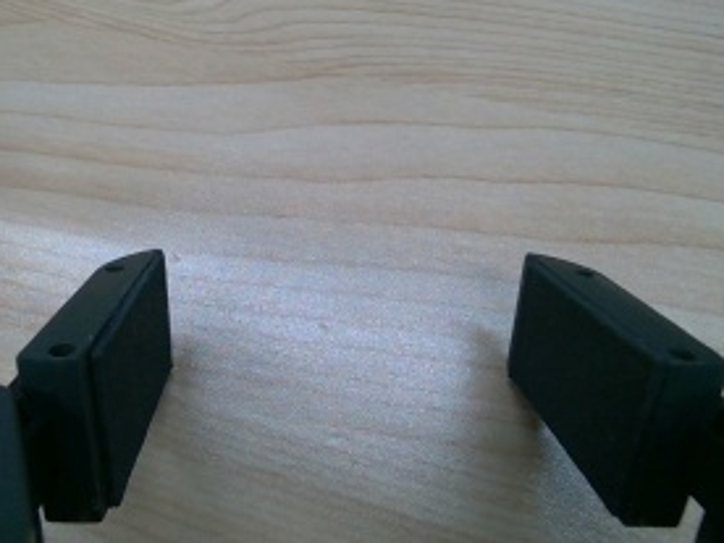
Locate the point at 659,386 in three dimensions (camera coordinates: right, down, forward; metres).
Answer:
(0.033, 0.013, 0.067)

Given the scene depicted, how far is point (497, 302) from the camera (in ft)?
0.371

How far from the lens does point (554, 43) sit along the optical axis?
0.153m

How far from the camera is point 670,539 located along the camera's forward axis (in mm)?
92

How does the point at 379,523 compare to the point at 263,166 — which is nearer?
the point at 379,523

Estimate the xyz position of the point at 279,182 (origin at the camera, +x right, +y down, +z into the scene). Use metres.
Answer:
(-0.018, -0.019, 0.122)

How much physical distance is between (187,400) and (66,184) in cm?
5.6

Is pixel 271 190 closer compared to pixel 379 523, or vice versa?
pixel 379 523

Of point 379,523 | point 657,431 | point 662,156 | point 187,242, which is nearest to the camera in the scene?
point 657,431

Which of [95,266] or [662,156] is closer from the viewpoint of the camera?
[95,266]

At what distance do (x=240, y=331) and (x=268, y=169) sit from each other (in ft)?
0.127

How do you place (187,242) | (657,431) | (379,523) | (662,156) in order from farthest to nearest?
1. (662,156)
2. (187,242)
3. (379,523)
4. (657,431)

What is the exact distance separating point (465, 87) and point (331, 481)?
97 millimetres

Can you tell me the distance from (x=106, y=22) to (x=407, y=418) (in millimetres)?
125

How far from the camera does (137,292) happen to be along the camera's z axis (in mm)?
74

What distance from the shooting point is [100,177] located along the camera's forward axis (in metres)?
0.118

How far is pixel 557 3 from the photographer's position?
0.161 m

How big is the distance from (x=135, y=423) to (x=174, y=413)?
2.4cm

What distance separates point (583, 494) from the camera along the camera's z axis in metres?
0.097

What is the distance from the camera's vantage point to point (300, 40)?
0.476 ft

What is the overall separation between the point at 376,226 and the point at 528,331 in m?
0.041

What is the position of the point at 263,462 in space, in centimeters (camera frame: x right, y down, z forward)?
(-1.6, 3.2, 9.4)

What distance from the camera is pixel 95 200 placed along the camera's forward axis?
11.5 cm
